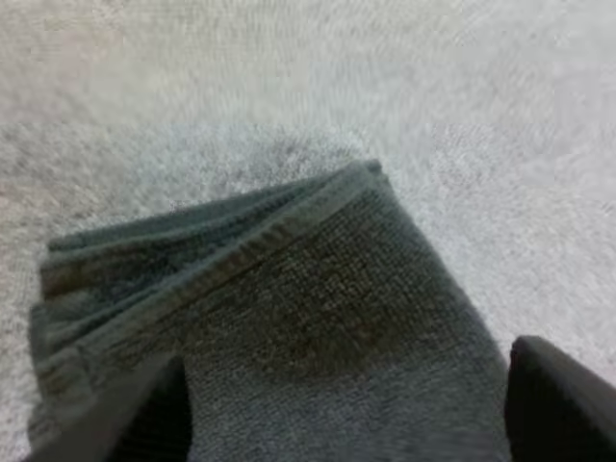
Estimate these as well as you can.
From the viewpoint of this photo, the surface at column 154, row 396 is 9 centimetres away.
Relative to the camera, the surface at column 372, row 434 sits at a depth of 18 centimetres.
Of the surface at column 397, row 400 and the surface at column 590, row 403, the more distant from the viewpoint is the surface at column 397, row 400.
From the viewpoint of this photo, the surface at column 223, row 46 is 22 centimetres away.
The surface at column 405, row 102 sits 23 centimetres from the camera.
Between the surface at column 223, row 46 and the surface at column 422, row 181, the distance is 9 centimetres.
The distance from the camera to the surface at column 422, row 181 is 23 centimetres.
